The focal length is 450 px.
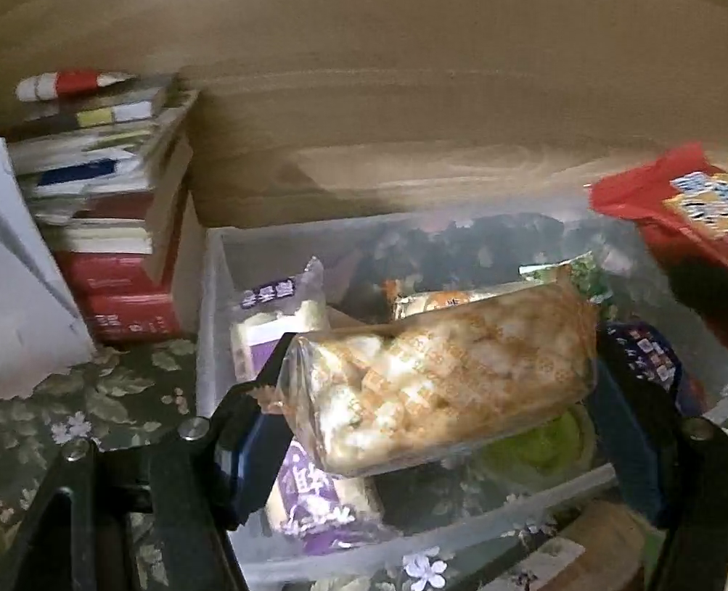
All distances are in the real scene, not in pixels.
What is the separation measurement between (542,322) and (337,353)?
49 mm

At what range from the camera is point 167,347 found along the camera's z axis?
232 millimetres

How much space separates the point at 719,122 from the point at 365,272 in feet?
1.183

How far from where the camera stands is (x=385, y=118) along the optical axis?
27.9 centimetres

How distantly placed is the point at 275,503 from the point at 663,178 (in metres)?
0.211

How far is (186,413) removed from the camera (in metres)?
0.213

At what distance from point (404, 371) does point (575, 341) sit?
0.042 meters

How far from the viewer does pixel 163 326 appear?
0.243 m

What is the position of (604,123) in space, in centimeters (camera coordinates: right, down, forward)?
(18.6, -13.2, 29.4)

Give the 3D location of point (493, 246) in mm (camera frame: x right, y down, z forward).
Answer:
(95, -35, 315)

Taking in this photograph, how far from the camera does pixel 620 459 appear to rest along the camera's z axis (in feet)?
0.250

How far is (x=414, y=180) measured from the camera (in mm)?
318

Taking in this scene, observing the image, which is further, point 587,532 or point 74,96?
point 74,96

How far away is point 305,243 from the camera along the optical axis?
0.224 metres

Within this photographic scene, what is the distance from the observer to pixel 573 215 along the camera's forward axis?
0.322 meters

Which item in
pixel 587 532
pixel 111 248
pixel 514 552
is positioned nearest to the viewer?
pixel 587 532

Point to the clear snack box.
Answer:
[215,305]

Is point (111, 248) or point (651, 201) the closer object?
point (651, 201)
